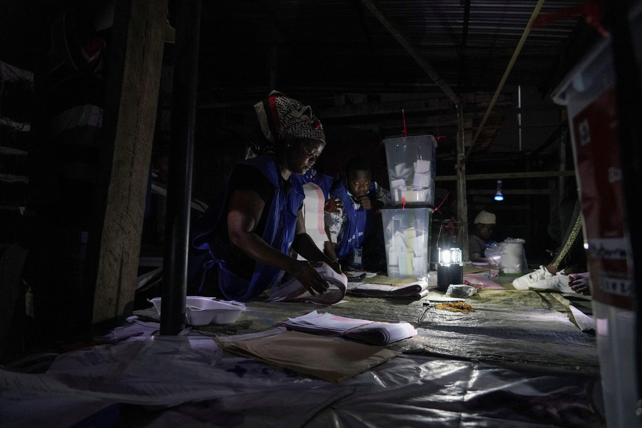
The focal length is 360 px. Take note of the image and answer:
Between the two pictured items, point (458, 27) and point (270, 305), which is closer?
point (270, 305)

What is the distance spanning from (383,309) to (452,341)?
0.66 m

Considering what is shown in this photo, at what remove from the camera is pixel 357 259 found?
174 inches

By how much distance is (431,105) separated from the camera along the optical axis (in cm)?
516

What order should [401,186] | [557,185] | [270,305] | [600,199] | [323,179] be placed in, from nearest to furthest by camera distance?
1. [600,199]
2. [270,305]
3. [401,186]
4. [323,179]
5. [557,185]

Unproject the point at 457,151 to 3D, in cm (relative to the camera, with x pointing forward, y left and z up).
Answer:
(486, -185, 84)

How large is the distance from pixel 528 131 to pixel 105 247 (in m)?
9.90

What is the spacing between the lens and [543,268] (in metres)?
2.86

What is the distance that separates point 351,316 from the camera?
1814 millimetres

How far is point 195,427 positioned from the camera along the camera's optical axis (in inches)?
27.9

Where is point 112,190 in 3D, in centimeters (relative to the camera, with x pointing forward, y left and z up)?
(133, 77, 9)

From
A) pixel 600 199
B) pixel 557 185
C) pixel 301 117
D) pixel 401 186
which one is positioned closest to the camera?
pixel 600 199

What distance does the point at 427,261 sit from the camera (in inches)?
145

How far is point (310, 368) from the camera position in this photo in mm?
966

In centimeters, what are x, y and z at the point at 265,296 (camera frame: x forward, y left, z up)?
(239, 37, -55)

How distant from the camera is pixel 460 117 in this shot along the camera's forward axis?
187 inches

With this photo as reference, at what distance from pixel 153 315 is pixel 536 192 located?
616 centimetres

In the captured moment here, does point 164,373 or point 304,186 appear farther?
point 304,186

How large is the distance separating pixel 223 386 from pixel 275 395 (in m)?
0.14

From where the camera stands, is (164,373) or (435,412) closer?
(435,412)

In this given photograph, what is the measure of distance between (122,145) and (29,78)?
8.97 feet

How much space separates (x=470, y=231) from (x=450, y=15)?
18.1 feet

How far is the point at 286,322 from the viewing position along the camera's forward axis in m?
1.51
